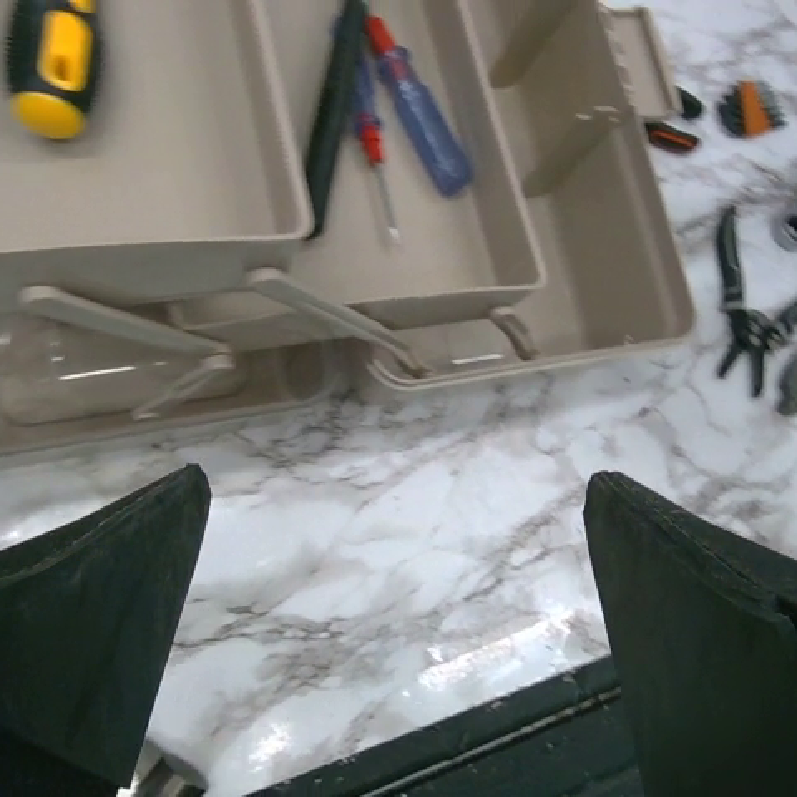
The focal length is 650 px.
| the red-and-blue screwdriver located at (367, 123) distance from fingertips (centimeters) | 25 |
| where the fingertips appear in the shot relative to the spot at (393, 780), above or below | above |
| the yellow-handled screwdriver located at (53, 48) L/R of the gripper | left |
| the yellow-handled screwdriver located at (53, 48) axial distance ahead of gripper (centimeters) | 15 |
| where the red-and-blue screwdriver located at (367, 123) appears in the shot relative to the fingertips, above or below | above |
